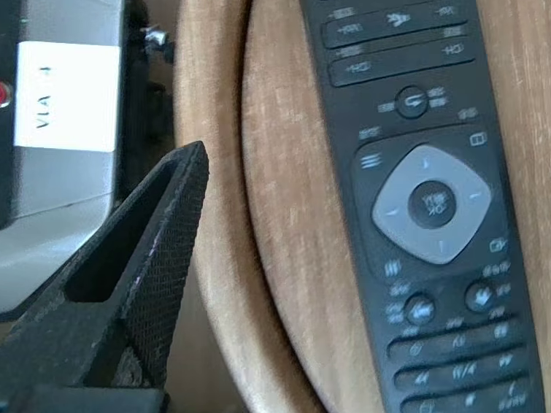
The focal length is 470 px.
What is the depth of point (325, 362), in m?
0.168
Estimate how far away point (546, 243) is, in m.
0.172
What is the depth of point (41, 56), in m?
0.459
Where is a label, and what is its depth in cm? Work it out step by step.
Location: (68, 72)
Opposite edges: (63, 148), (70, 44)
Size in pixels = √((70 − 63)² + (148 − 44)²) = 104 px
Actual size ≈ 10.4 cm
Distance = focal length × actual size / size in pixels = 470 × 10.4 / 104 = 47.0 cm
